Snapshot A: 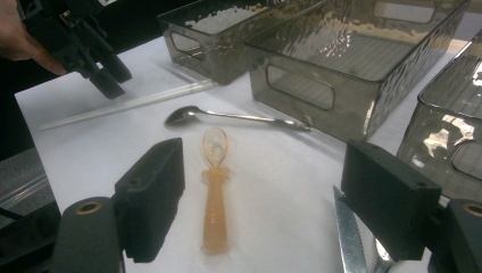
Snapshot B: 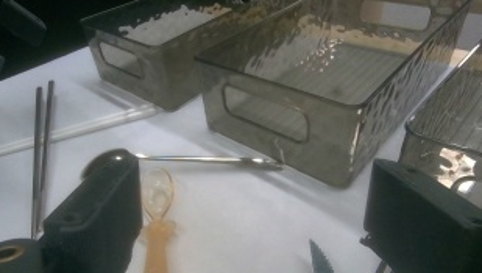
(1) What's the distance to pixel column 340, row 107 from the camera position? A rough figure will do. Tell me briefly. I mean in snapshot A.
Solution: Maybe 229 millimeters.
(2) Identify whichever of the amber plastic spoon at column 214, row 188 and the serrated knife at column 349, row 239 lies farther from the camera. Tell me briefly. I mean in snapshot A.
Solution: It's the amber plastic spoon.
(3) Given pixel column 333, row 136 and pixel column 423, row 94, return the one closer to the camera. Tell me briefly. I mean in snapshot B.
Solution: I'd say pixel column 333, row 136.
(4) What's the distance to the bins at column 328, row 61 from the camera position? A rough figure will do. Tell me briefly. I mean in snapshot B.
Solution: The depth is 435 millimeters.
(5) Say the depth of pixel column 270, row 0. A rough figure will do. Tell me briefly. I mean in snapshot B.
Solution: I'd say 436 millimeters.
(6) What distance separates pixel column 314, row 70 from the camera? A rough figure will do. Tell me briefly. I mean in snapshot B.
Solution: It's roughly 418 millimeters from the lens.
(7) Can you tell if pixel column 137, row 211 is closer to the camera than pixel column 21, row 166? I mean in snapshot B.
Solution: Yep.
